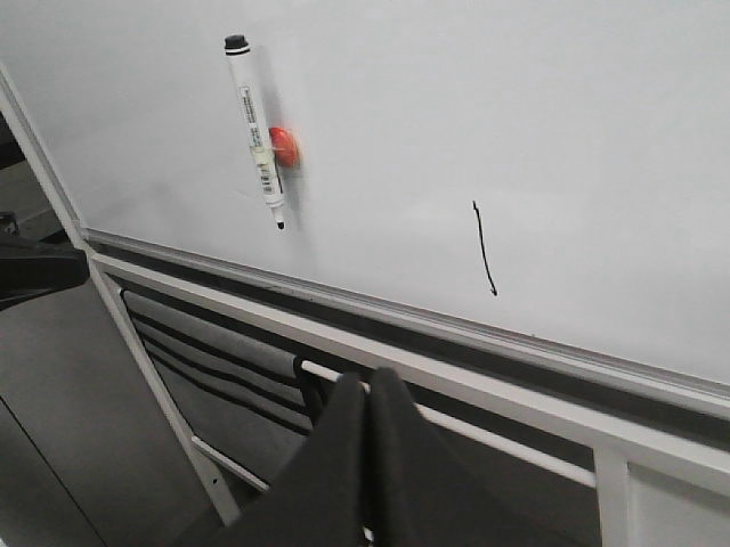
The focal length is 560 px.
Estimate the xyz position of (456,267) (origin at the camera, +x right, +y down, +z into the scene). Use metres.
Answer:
(0.054, 0.004, 0.349)

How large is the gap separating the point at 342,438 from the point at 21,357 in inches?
38.70

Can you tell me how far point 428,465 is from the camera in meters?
0.077

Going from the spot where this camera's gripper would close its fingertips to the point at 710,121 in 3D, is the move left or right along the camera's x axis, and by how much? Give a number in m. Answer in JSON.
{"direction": "right", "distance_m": 0.135}

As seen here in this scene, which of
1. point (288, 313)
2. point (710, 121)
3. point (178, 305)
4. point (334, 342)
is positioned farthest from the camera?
point (178, 305)

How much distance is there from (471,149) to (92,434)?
968 mm

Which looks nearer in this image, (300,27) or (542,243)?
(542,243)

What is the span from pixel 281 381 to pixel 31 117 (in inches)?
18.44

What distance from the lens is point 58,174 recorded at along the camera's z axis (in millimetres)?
749

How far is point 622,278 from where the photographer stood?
28.1 cm

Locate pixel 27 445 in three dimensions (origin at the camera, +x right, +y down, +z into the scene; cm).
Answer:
(-56.3, 30.3, 92.9)

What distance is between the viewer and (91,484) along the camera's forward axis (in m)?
1.027

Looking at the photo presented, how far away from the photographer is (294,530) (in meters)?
0.063

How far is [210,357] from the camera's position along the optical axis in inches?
27.51

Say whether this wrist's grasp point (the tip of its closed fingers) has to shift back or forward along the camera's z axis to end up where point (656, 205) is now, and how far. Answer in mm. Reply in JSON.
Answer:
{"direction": "forward", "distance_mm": 136}

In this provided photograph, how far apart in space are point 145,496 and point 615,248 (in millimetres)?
1116

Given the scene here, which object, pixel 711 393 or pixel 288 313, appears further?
pixel 288 313

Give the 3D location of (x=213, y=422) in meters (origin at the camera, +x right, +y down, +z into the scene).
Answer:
(-0.231, 0.238, 0.831)

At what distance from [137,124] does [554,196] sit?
41.0cm

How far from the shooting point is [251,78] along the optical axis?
0.350 m

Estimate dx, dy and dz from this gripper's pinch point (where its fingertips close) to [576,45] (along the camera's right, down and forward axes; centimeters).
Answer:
(8.8, -12.5, 12.5)

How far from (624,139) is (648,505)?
233 millimetres

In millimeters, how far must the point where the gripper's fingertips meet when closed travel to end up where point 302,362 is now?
446

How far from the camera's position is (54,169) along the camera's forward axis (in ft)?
2.476

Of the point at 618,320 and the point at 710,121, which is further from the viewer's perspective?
the point at 618,320

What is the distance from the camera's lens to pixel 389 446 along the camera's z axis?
8.3 centimetres

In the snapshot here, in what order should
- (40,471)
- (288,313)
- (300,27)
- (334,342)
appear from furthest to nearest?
(40,471)
(288,313)
(334,342)
(300,27)
